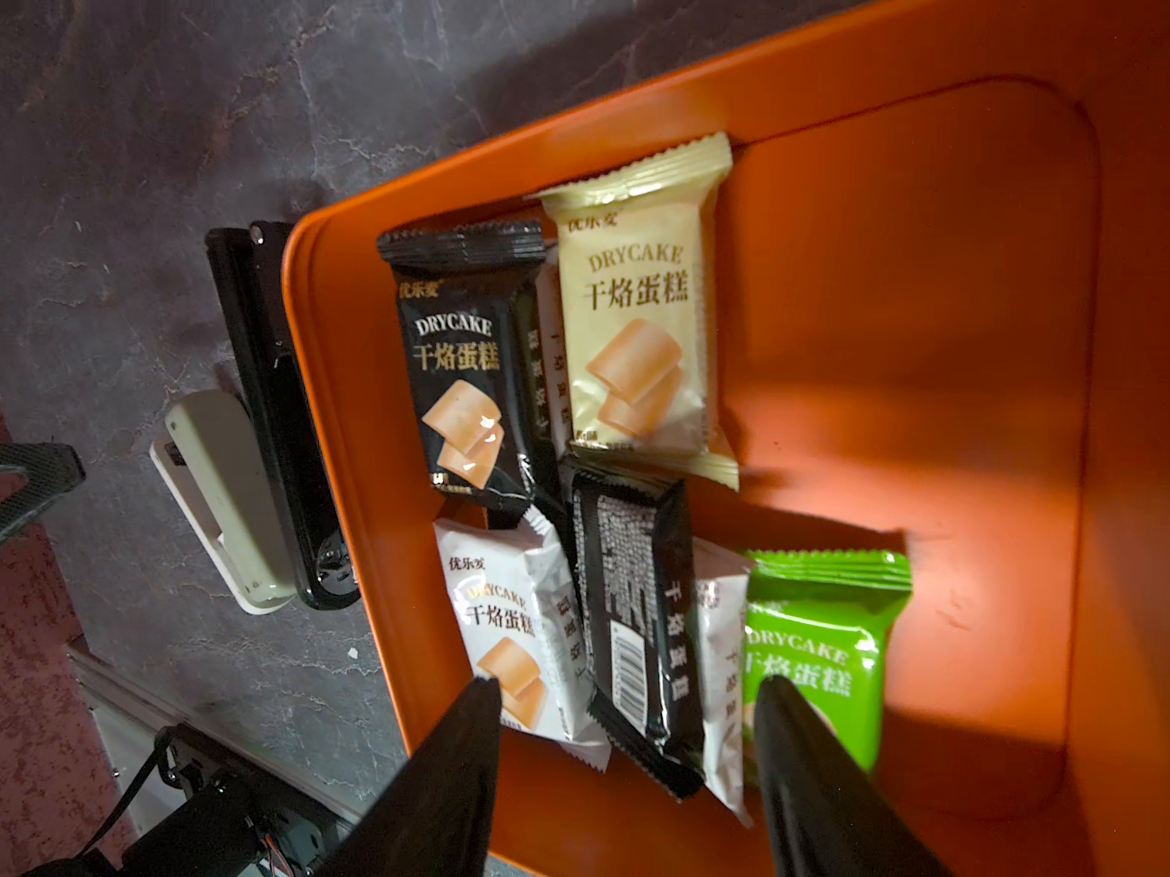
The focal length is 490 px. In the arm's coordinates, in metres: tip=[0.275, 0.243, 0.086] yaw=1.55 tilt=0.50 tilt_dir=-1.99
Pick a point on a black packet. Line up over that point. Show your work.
Black packet: at (627, 509)
Where the gripper would land: (690, 600)
Error right in the picture ~ -0.018 m
Error up in the picture ~ 0.020 m
Picture right, in the arm's axes = (cos(yaw), sin(yaw)) = (cos(1.55), sin(1.55)) = (0.021, 1.000)
Picture up, in the arm's axes = (-sin(yaw), cos(yaw)) = (-1.000, 0.021)
Move = error right * picture right + error up * picture up = -0.018 * (0.021, 1.000) + 0.020 * (-1.000, 0.021) = (-0.020, -0.018) m
Goal = tip + move = (0.275, 0.243) + (-0.020, -0.018) = (0.255, 0.225) m
Distance to move = sqrt((-0.020)**2 + (-0.018)**2) = 0.027 m
Lined up to begin with (within 0.02 m)? 0.027 >= 0.02, so no
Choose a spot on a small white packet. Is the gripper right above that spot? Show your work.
Small white packet: at (720, 568)
Where the gripper would land: (690, 600)
Error right in the picture ~ 0.006 m
Error up in the picture ~ 0.006 m
Picture right, in the arm's axes = (cos(yaw), sin(yaw)) = (cos(1.55), sin(1.55)) = (0.021, 1.000)
Picture up, in the arm's axes = (-sin(yaw), cos(yaw)) = (-1.000, 0.021)
Move = error right * picture right + error up * picture up = 0.006 * (0.021, 1.000) + 0.006 * (-1.000, 0.021) = (-0.006, 0.006) m
Goal = tip + move = (0.275, 0.243) + (-0.006, 0.006) = (0.269, 0.249) m
Distance to move = sqrt((-0.006)**2 + 0.006**2) = 0.008 m
Lined up (within 0.02 m)? 0.008 < 0.02, so yes
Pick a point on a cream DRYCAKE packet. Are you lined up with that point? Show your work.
Cream DRYCAKE packet: at (632, 217)
Where the gripper would land: (690, 600)
Error right in the picture ~ -0.025 m
Error up in the picture ~ 0.090 m
Picture right, in the arm's axes = (cos(yaw), sin(yaw)) = (cos(1.55), sin(1.55)) = (0.021, 1.000)
Picture up, in the arm's axes = (-sin(yaw), cos(yaw)) = (-1.000, 0.021)
Move = error right * picture right + error up * picture up = -0.025 * (0.021, 1.000) + 0.090 * (-1.000, 0.021) = (-0.091, -0.023) m
Goal = tip + move = (0.275, 0.243) + (-0.091, -0.023) = (0.184, 0.220) m
Distance to move = sqrt((-0.091)**2 + (-0.023)**2) = 0.094 m
Lined up (within 0.02 m)? 0.094 >= 0.02, so no
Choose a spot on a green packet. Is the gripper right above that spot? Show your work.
Green packet: at (828, 601)
Where the gripper would land: (690, 600)
Error right in the picture ~ 0.032 m
Error up in the picture ~ -0.002 m
Picture right, in the arm's axes = (cos(yaw), sin(yaw)) = (cos(1.55), sin(1.55)) = (0.021, 1.000)
Picture up, in the arm's axes = (-sin(yaw), cos(yaw)) = (-1.000, 0.021)
Move = error right * picture right + error up * picture up = 0.032 * (0.021, 1.000) + (-0.002) * (-1.000, 0.021) = (0.003, 0.032) m
Goal = tip + move = (0.275, 0.243) + (0.003, 0.032) = (0.278, 0.275) m
Distance to move = sqrt(0.003**2 + 0.032**2) = 0.032 m
Lined up (within 0.02 m)? 0.032 >= 0.02, so no
